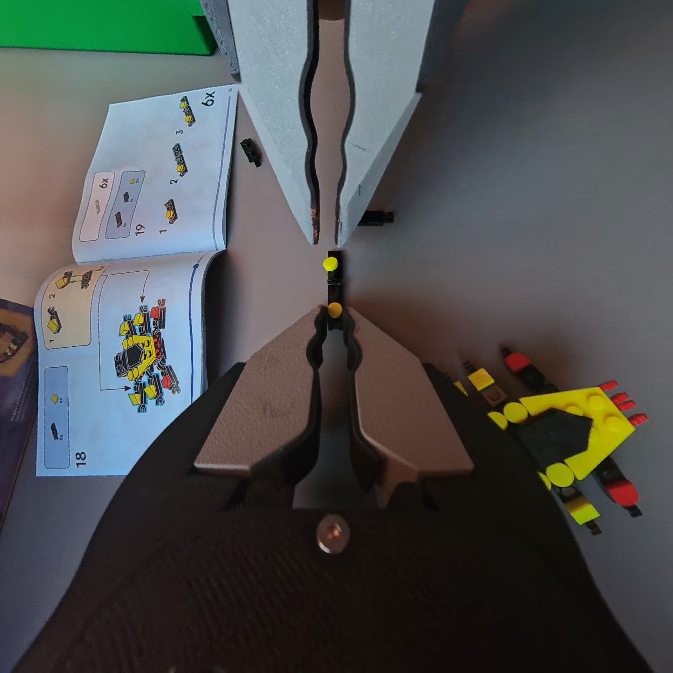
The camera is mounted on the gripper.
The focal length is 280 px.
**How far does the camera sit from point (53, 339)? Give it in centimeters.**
about 15.7 cm

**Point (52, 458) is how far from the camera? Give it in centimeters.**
about 15.3 cm

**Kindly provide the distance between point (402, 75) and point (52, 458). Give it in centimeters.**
about 24.0 cm

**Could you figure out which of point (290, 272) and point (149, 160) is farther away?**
point (149, 160)

